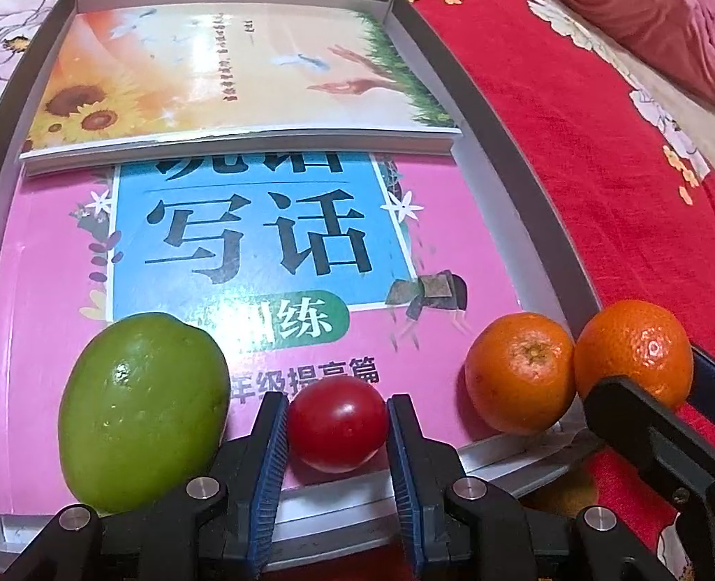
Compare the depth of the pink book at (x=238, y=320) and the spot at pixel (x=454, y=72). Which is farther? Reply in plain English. The farther one is the spot at pixel (x=454, y=72).
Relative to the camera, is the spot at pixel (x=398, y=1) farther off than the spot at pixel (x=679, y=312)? yes
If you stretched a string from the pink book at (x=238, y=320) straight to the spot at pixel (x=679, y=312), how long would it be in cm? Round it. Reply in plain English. Estimated: 25 cm.
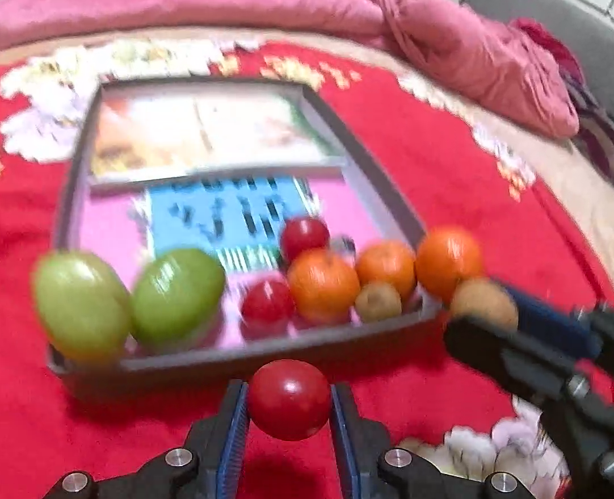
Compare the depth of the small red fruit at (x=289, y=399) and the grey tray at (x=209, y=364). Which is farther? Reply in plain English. The farther one is the grey tray.
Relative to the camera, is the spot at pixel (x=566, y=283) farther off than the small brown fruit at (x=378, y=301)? yes
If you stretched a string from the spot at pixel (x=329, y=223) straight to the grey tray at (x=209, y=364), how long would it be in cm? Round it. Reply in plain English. Estimated: 15 cm.
